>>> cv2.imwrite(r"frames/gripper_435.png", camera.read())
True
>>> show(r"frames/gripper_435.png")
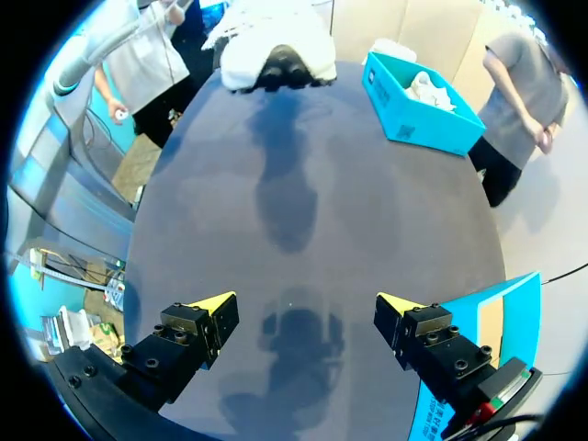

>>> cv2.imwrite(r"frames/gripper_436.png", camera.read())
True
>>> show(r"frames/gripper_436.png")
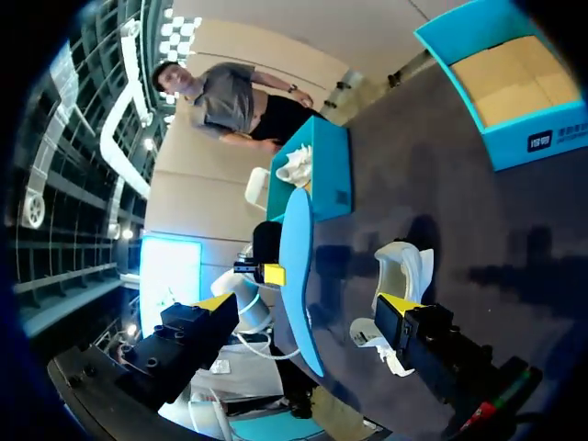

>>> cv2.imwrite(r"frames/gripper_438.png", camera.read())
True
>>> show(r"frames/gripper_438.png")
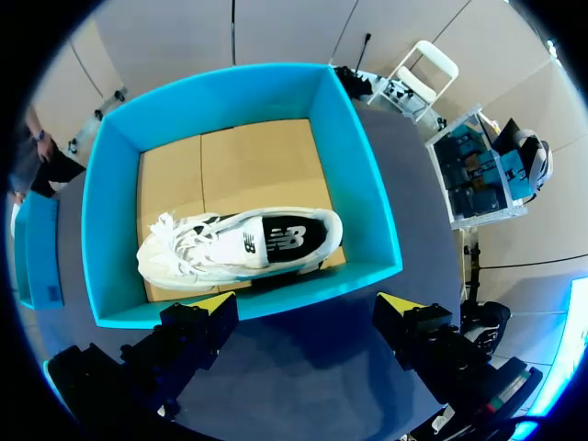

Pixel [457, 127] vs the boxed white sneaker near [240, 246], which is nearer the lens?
The boxed white sneaker near [240, 246].

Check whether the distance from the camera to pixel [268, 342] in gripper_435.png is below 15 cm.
No.

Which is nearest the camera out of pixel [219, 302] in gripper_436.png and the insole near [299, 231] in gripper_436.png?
Pixel [219, 302] in gripper_436.png.

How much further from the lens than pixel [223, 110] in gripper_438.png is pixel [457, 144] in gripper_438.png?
Around 80.6 cm.

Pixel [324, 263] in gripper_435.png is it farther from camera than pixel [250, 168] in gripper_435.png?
No.

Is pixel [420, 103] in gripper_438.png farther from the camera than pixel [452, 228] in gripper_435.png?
Yes.

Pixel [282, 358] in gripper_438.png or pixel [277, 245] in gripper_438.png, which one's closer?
Pixel [277, 245] in gripper_438.png.

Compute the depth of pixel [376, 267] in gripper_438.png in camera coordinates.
Around 20.0 cm.

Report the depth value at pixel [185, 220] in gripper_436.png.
Around 175.1 cm.

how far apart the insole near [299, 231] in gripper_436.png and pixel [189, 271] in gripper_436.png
Around 179.9 cm.

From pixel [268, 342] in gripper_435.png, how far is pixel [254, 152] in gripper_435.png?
Around 38.8 cm.

